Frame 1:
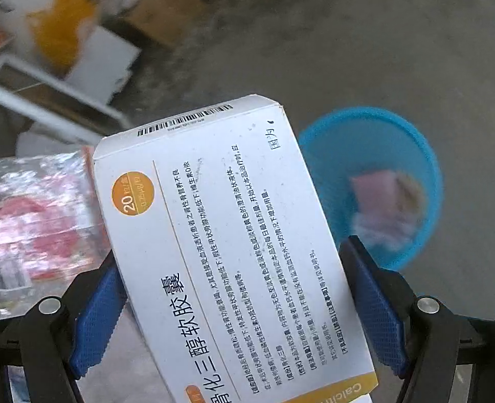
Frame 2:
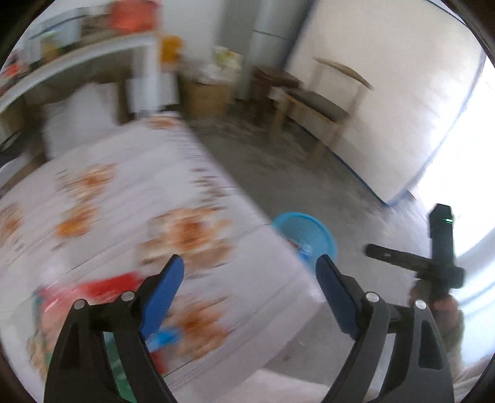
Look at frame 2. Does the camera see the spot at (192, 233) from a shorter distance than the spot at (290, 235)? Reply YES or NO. YES.
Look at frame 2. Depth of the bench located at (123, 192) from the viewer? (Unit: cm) 27.2 centimetres.
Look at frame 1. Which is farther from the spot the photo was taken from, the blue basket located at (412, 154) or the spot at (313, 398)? The blue basket located at (412, 154).
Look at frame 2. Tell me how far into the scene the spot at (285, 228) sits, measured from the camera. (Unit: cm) 71.8 centimetres.
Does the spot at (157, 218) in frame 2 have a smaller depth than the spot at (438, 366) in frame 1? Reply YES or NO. NO.
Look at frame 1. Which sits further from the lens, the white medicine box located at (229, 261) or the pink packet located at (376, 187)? The pink packet.
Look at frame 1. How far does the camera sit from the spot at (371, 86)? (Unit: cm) 64.5 centimetres.
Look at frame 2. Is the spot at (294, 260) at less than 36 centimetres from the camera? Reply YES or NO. YES.
